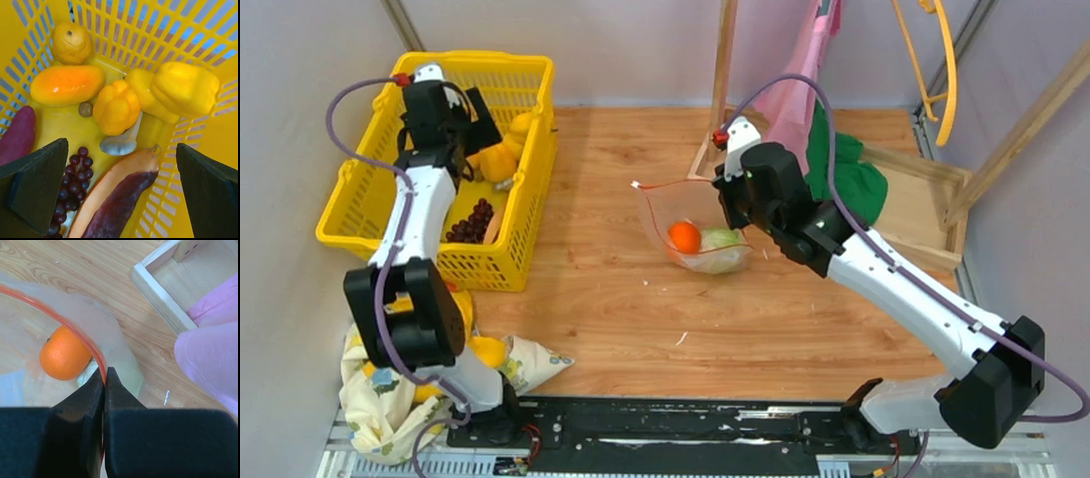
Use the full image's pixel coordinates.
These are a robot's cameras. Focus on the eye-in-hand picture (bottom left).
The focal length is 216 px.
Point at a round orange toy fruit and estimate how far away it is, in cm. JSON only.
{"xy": [64, 352], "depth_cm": 27.8}
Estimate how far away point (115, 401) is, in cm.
8.6
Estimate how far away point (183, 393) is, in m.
0.37
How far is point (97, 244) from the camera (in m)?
0.41
